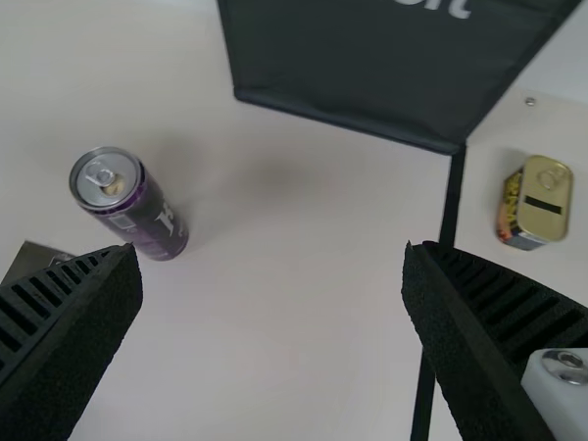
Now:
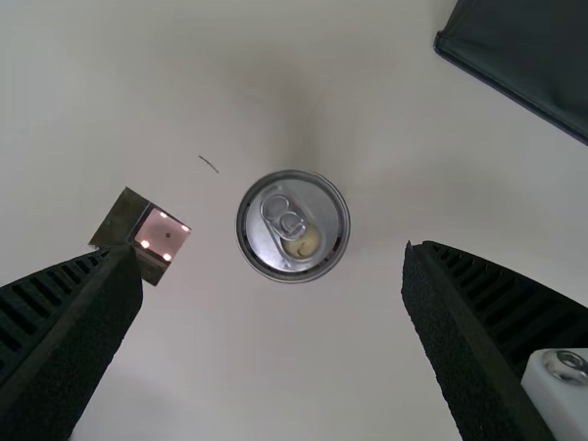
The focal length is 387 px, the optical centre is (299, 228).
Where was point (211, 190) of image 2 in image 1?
[94, 225]
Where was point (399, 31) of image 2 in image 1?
[211, 94]
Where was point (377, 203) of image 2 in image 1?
[220, 203]
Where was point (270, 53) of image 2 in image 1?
[125, 126]
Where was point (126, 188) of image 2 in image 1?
[26, 241]
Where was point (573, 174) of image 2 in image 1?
[353, 151]
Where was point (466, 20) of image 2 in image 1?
[241, 73]
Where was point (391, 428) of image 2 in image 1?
[272, 368]
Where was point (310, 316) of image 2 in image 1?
[187, 296]
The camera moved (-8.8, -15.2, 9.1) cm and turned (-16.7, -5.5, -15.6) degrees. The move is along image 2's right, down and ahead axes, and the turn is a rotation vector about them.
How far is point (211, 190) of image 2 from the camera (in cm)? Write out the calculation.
Match in image 1: (94, 225)
Lens distortion: small
Without the rotation = (94, 225) rotated by (16.7, 5.5, 15.6) degrees = (151, 60)
Parallax in y = 60 - 190 = -130 px
Pixels from centre = 60 - 228 = -168 px
Depth = (focal length × move down - pixels from centre × move ahead) / parallax = (387 × (-15.2) - (-168) × 9.1) / (-130) = (-5882.4 - (-1528.8)) / (-130) = -4353.6 / (-130) = 33.5 cm
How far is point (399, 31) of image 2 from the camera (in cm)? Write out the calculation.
Match in image 1: (211, 94)
Lens distortion: small
Without the rotation = (211, 94) rotated by (16.7, 5.5, 15.6) degrees = (300, -65)
Parallax in x = 300 - 399 = -99 px
Pixels from centre = 300 - 299 = 1 px
Depth = (focal length × move right - pixels from centre × move ahead) / parallax = (387 × (-8.8) - 1 × 9.1) / (-99) = (-3405.6 - 9.1) / (-99) = -3414.7 / (-99) = 34.5 cm
